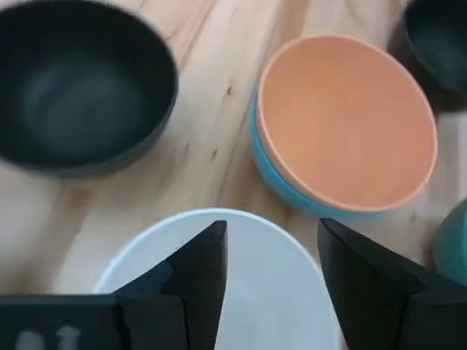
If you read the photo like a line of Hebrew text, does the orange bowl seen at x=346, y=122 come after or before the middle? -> before
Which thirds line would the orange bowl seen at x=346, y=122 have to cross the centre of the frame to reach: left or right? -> left
